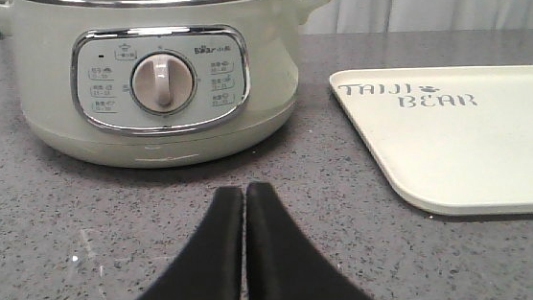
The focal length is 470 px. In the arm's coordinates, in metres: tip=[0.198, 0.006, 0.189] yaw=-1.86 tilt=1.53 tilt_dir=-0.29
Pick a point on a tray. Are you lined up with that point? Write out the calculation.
Tray: at (482, 147)
Where the gripper would land if it went straight down: below the image
Gap right in the image ≈ 0.204 m
Gap up in the image ≈ 0.244 m
Image right, in the arm's axes = (cos(yaw), sin(yaw)) = (cos(-1.86), sin(-1.86)) = (-0.285, -0.958)
Image up, in the arm's axes = (-sin(yaw), cos(yaw)) = (0.958, -0.285)
Move = gap right × image right + gap up × image up = 0.204 × (-0.285, -0.958) + 0.244 × (0.958, -0.285) = (0.176, -0.265) m
Target = tip + move = (0.198, 0.006) + (0.176, -0.265) = (0.374, -0.259) m
Length of the move = √(0.176² + (-0.265)²) = 0.318 m
Lined up (within 0.02 m)? 0.318 ≥ 0.02, so no
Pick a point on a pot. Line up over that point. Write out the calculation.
Pot: at (151, 70)
Where the gripper would land if it went straight down: below the image
Gap right in the image ≈ -0.055 m
Gap up in the image ≈ 0.192 m
Image right, in the arm's axes = (cos(yaw), sin(yaw)) = (cos(-1.86), sin(-1.86)) = (-0.285, -0.958)
Image up, in the arm's axes = (-sin(yaw), cos(yaw)) = (0.958, -0.285)
Move = gap right × image right + gap up × image up = -0.055 × (-0.285, -0.958) + 0.192 × (0.958, -0.285) = (0.200, -0.002) m
Target = tip + move = (0.198, 0.006) + (0.200, -0.002) = (0.398, 0.004) m
Length of the move = √(0.200² + (-0.002)²) = 0.200 m
Lined up before the move (within 0.02 m)? 0.200 ≥ 0.02, so no
